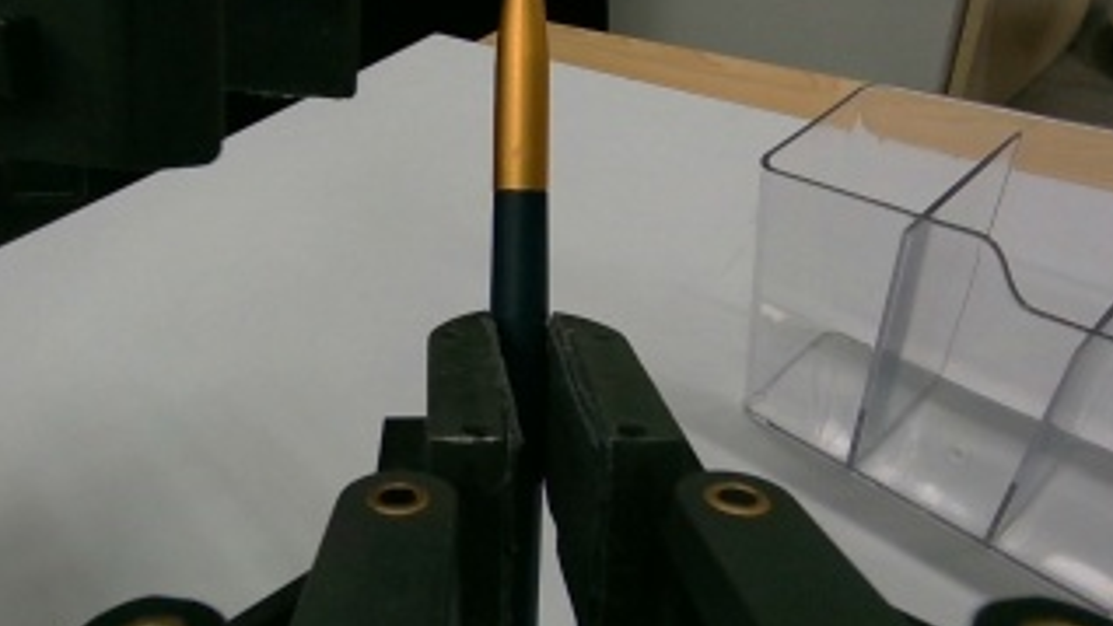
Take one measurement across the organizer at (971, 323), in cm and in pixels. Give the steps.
True size ≈ 12.0 cm
Opposite edges: (968, 534), (997, 112)
Size in pixels = √((997 − 968)² + (534 − 112)²) = 423 px
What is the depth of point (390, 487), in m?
0.068
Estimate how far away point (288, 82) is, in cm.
16.6
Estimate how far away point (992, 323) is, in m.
0.179
